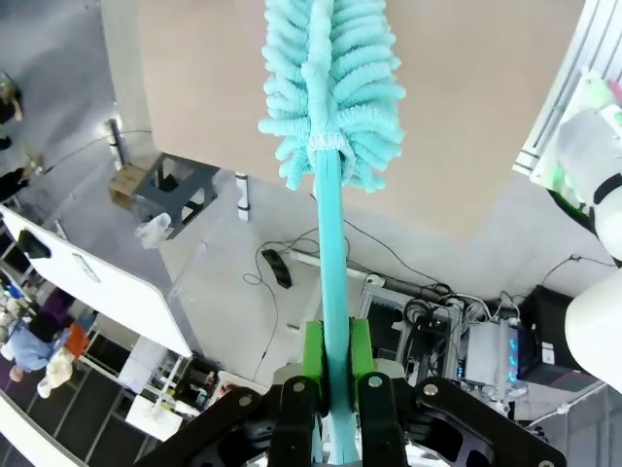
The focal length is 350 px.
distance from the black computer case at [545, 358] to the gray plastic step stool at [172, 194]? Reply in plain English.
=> The distance of the black computer case at [545, 358] from the gray plastic step stool at [172, 194] is about 80.7 in.
